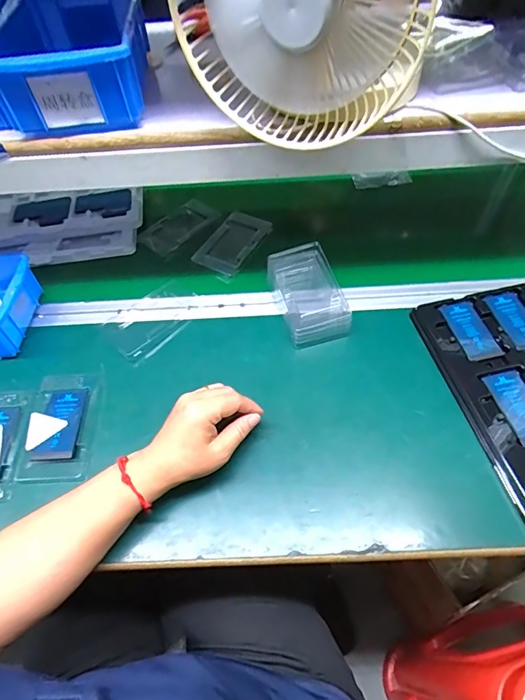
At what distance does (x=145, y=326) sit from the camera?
0.56 meters

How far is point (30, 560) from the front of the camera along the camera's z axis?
0.36m

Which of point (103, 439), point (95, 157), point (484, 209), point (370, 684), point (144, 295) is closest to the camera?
point (95, 157)

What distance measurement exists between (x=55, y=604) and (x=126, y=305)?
0.36 meters

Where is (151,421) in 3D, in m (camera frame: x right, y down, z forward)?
(-0.128, 0.083, 0.486)

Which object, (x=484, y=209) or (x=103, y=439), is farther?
(x=484, y=209)

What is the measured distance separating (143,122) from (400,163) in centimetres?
26.2

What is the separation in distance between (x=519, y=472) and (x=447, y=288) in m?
0.25

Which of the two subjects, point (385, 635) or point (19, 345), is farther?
point (385, 635)

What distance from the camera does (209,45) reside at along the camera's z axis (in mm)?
354

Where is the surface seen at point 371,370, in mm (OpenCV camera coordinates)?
(129, 25, 499)

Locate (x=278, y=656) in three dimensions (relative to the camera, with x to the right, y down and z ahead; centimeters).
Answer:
(1.6, 31.2, 43.0)

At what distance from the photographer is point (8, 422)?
0.49 meters

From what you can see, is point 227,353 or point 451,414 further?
point 227,353

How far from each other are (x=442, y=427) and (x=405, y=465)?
2.44 inches

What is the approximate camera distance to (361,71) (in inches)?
14.23

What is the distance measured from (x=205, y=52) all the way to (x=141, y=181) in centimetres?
14.4

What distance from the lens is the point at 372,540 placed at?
402mm

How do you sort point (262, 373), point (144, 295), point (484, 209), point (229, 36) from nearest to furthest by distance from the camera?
point (229, 36)
point (262, 373)
point (144, 295)
point (484, 209)

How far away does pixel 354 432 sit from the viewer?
0.47 m

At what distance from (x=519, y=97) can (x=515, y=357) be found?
27.0 cm

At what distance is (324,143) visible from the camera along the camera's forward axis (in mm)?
368

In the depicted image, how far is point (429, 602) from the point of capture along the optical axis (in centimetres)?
84.7
